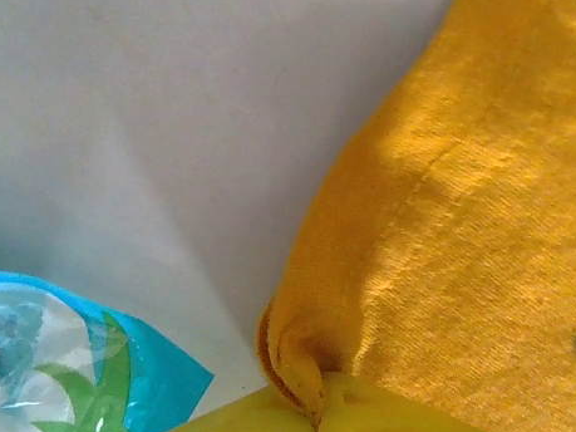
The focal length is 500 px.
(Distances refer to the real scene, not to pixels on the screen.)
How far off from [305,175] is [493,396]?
0.052m

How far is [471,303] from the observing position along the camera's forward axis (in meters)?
0.084

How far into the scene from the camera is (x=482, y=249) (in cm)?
8.2

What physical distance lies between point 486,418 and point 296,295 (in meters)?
0.042

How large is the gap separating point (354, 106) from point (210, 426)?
0.052 metres

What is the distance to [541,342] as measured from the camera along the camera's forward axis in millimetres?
85

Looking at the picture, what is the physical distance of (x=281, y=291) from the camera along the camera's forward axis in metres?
0.083

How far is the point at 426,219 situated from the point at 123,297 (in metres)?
0.054

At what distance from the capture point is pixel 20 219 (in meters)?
0.086

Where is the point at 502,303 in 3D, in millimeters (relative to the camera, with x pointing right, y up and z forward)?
(37, -15, 83)

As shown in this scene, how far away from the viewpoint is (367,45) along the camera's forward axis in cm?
7.4

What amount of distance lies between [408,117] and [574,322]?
4.7 cm

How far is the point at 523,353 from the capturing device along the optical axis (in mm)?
85

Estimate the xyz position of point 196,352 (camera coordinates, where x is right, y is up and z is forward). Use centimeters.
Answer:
(-1.6, -2.4, 9.0)

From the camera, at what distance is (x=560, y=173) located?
0.259ft

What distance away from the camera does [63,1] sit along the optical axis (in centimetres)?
7.6

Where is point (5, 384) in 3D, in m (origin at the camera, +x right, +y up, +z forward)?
(-0.048, -0.029, 0.085)
